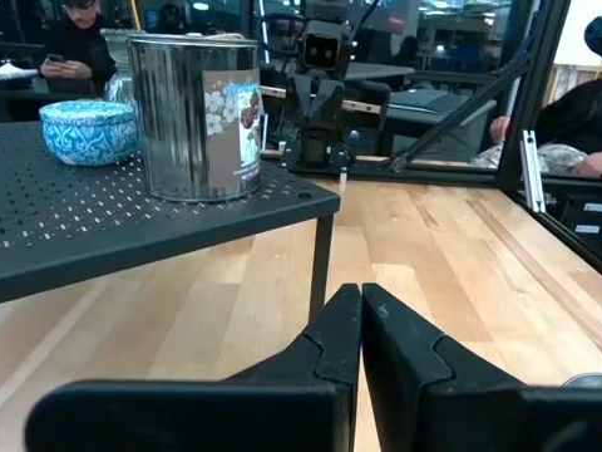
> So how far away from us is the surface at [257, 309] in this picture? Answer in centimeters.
Depth: 37.8 centimeters.
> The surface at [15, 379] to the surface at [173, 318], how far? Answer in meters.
Estimated: 0.117 meters.
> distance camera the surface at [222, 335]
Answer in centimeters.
I'd estimate 34.3 centimeters.
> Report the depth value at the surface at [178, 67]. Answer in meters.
Estimated at 0.211 meters.
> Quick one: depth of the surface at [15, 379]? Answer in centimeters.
About 29.4 centimeters.
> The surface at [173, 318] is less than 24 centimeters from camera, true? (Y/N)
N
